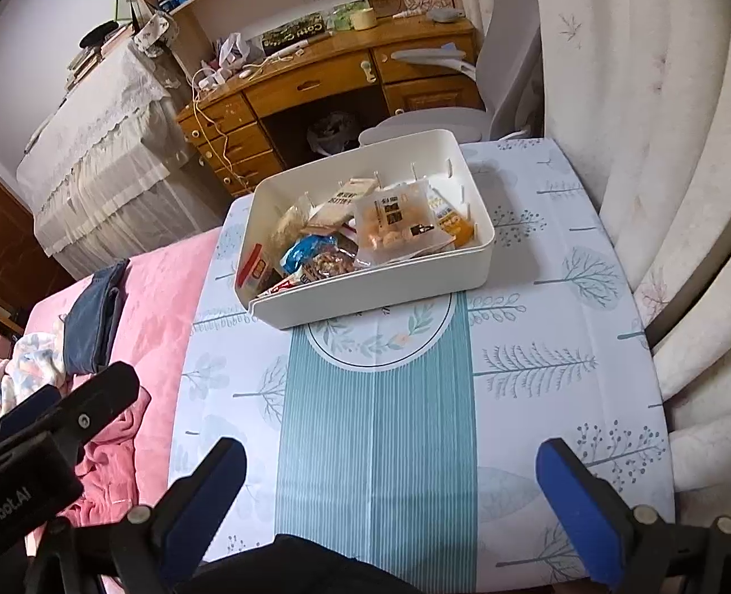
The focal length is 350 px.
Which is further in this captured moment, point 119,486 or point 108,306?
point 108,306

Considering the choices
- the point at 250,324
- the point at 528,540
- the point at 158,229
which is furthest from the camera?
the point at 158,229

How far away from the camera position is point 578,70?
36.4cm

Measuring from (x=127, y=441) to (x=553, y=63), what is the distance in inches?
45.38

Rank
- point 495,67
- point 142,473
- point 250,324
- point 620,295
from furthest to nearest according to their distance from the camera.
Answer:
point 495,67 > point 142,473 > point 250,324 > point 620,295

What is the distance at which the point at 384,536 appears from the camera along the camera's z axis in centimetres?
29.6

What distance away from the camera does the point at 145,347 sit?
77.0cm

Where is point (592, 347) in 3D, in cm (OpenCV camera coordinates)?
(26.1, 5.2, 33.2)

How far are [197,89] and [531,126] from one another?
1.389 metres

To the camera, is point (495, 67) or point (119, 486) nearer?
point (119, 486)

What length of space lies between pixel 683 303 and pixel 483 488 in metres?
0.299

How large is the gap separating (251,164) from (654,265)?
1507 millimetres

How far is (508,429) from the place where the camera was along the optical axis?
319 millimetres

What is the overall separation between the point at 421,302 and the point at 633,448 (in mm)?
312

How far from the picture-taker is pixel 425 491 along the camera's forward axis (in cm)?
31.1

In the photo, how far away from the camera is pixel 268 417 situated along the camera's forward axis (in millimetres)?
410

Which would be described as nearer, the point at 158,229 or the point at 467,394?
the point at 467,394

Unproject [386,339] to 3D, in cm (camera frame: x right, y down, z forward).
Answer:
(2.5, 5.2, 41.8)

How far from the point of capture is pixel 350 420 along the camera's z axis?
377 mm

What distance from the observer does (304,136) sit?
63.04 inches

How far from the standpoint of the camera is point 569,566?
0.219m

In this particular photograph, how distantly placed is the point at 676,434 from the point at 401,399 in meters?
0.332

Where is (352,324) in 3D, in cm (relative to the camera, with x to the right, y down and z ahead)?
(-1.6, 3.5, 44.4)
